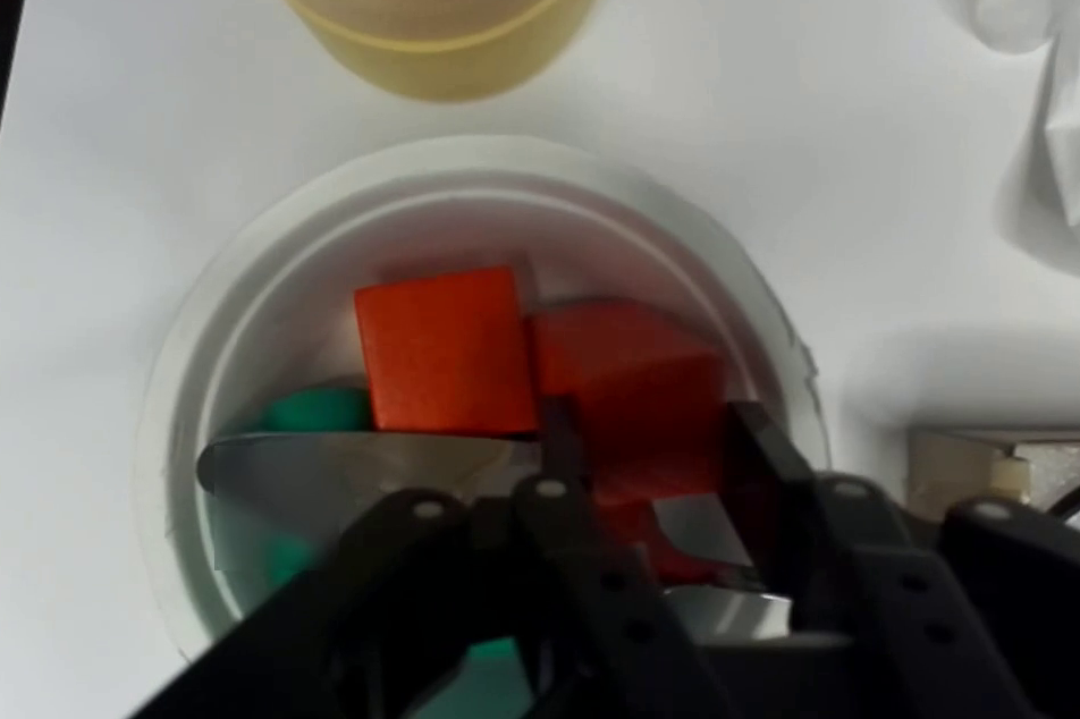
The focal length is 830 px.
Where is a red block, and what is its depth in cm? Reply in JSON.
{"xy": [640, 372], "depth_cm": 16.0}
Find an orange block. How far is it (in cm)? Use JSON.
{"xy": [443, 336], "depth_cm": 19.4}
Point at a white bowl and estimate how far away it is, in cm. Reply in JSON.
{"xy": [463, 202], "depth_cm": 18.7}
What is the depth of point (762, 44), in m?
0.237
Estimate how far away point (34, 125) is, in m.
0.252
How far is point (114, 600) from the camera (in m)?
0.253
